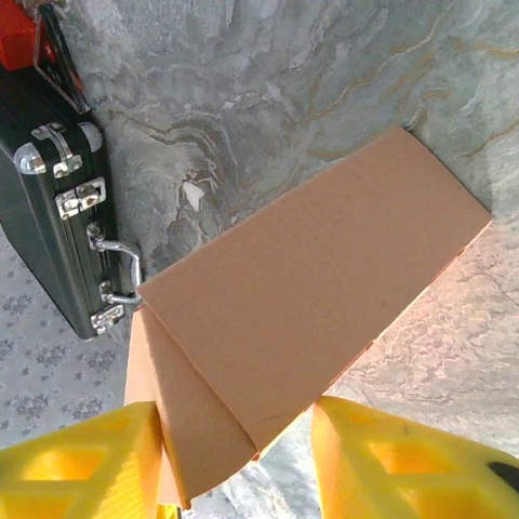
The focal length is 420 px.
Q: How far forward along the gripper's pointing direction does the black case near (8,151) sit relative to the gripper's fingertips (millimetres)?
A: 224 millimetres.
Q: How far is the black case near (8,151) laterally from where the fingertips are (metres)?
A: Left: 0.156 metres.
